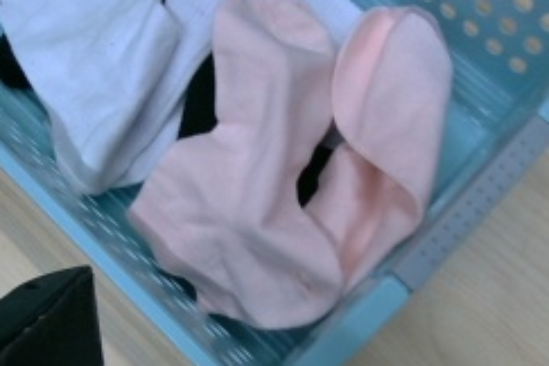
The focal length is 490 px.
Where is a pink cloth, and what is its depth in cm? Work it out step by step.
Position in the image: (269, 258)
Edge pixels: (220, 119), (424, 210)
Span in the image = √((424 − 220)² + (210 − 119)²) = 223 px
Actual span ≈ 9.4 cm
Distance from the camera = focal length × actual span ÷ span in the image = 490 × 9.4 ÷ 223 = 20.7 cm
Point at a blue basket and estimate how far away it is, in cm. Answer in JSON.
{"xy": [541, 35], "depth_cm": 21.9}
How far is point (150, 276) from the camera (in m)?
0.189
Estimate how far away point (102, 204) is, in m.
0.238
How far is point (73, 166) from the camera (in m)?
0.220
